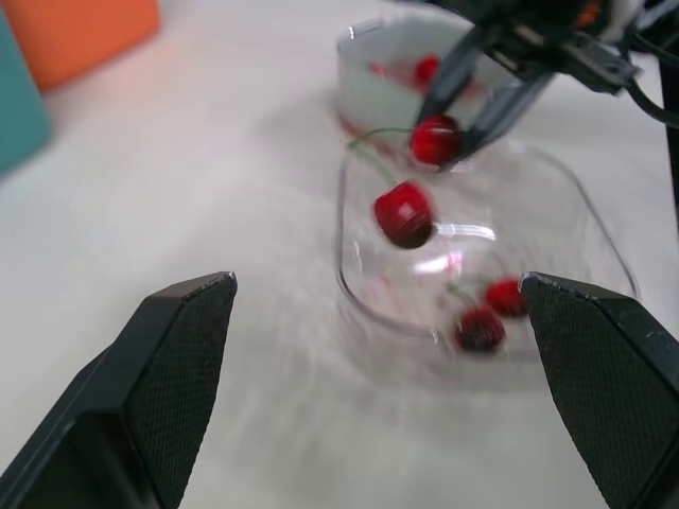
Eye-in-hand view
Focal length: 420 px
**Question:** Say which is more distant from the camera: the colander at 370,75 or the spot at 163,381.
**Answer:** colander at 370,75

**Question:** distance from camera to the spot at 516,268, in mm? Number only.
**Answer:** 306

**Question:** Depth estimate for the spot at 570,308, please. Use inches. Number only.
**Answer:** 3.2

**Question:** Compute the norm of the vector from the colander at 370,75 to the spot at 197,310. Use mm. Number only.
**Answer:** 307

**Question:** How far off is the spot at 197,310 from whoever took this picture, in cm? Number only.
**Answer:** 7.7

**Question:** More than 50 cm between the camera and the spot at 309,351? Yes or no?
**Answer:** No

